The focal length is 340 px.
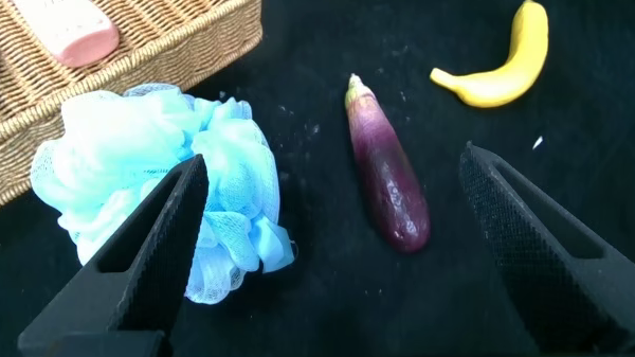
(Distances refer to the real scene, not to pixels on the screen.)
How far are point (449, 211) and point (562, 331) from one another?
23.4 centimetres

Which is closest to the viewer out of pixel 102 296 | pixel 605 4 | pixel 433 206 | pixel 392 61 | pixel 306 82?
pixel 102 296

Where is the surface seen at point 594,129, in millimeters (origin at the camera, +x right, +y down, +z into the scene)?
(298, -53, 374)

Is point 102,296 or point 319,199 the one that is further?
point 319,199

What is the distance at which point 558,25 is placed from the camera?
427 mm

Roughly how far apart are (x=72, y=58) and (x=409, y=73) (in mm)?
307

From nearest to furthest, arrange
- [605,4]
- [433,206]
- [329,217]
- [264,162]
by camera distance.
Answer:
1. [264,162]
2. [329,217]
3. [433,206]
4. [605,4]

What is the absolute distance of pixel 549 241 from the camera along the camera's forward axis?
0.081 meters

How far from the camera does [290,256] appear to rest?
0.224 meters

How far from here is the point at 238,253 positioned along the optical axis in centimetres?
18.6

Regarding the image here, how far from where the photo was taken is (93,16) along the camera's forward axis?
0.263 meters

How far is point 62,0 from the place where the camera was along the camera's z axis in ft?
0.860

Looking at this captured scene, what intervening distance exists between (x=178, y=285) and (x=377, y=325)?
0.201m

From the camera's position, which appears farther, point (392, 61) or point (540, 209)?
point (392, 61)

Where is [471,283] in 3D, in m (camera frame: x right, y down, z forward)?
(0.126, 0.086, 0.284)

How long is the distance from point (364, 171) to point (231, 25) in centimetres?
16.5

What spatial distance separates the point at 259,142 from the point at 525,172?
272 millimetres

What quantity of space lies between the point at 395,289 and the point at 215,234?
0.158m

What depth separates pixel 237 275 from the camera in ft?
0.635

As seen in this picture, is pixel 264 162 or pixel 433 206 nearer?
pixel 264 162

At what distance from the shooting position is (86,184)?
15.9 cm

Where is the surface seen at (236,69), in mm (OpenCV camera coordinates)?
(-77, -103, 318)

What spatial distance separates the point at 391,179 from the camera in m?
0.269
